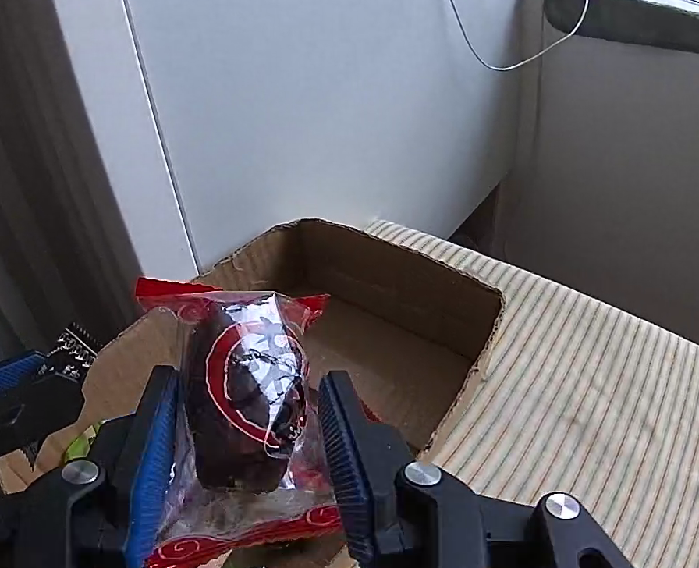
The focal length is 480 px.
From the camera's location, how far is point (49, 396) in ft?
0.39

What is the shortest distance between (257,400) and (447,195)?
525 millimetres

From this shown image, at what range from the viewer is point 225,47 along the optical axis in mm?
249

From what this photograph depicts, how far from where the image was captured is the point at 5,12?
0.638ft

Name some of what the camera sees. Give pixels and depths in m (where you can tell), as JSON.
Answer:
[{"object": "striped cloth", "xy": [632, 431], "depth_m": 0.256}, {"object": "clear red-edged wrapper", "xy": [246, 391]}, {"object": "white cabinet", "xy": [282, 40], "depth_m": 0.282}]

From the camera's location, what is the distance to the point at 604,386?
285mm

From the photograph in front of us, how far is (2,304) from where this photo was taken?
31.0 centimetres

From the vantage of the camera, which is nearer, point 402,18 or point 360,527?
point 360,527

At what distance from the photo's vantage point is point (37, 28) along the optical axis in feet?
0.57

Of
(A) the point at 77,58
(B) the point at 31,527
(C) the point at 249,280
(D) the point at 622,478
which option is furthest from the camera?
(C) the point at 249,280

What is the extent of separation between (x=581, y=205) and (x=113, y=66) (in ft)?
2.39

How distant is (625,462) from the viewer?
24.2cm

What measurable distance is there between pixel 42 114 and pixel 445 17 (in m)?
0.40

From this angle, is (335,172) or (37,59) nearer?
(37,59)

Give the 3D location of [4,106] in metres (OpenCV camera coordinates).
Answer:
(-0.231, -0.123, 0.250)

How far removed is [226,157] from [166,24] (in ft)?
0.31

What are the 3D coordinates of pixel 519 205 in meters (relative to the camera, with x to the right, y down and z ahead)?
(0.306, -0.132, 0.807)

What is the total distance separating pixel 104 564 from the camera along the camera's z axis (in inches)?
2.34
